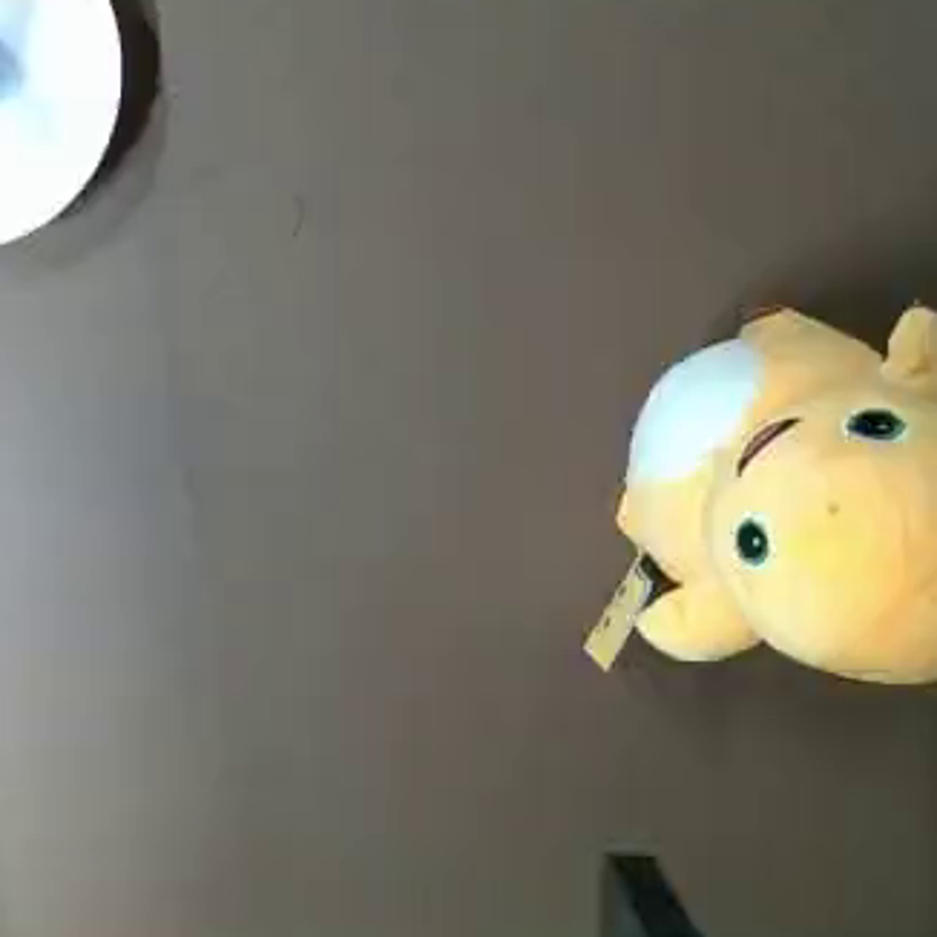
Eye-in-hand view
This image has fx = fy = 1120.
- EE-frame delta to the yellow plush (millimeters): right: 177, up: 12, forward: 246
